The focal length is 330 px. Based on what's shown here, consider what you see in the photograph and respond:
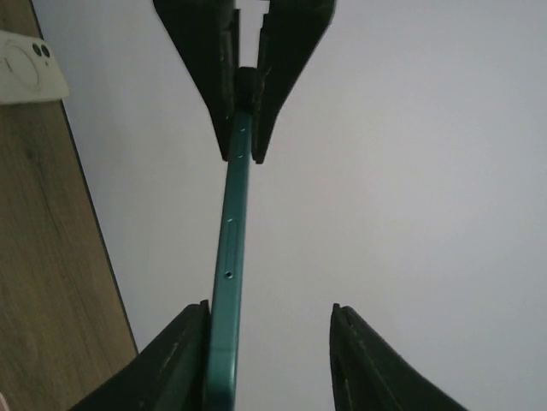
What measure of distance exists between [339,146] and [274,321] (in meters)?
0.29

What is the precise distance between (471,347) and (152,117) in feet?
2.06

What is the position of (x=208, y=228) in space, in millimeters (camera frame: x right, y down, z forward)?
(-98, 36, 522)

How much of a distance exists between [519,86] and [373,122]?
0.22 m

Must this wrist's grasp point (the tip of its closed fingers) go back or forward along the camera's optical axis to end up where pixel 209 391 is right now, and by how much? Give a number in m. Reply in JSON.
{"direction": "back", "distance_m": 0.021}

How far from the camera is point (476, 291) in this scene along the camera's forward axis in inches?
20.95

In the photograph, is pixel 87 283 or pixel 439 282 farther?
pixel 439 282

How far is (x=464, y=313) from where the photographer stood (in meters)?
0.54

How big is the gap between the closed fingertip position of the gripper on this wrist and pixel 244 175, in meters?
0.05

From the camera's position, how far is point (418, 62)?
0.49 m

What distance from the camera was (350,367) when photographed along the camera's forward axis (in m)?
0.08

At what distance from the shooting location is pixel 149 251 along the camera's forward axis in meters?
0.53

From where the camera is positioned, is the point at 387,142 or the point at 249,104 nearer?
the point at 249,104

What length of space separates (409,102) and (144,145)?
40.7cm

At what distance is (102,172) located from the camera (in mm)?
512

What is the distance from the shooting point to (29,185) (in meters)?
0.36

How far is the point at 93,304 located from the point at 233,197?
400 millimetres

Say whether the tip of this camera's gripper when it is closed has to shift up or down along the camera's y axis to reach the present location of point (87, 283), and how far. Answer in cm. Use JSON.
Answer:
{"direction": "down", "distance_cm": 6.5}

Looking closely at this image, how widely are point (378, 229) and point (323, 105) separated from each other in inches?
8.20

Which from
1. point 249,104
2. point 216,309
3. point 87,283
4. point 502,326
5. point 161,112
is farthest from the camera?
point 502,326

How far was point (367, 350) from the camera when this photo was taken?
0.07 metres

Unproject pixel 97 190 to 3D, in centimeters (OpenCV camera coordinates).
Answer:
(-27.0, -2.3, 51.5)

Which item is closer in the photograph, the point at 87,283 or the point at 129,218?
the point at 87,283

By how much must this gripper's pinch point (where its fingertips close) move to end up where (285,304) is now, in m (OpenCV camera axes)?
(0.020, 0.124, 0.440)

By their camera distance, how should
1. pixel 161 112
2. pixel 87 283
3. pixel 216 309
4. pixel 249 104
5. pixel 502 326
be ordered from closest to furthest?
pixel 216 309 → pixel 249 104 → pixel 87 283 → pixel 161 112 → pixel 502 326

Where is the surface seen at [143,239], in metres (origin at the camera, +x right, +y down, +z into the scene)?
(-0.202, 0.053, 0.523)

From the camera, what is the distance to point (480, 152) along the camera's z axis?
50.5 centimetres
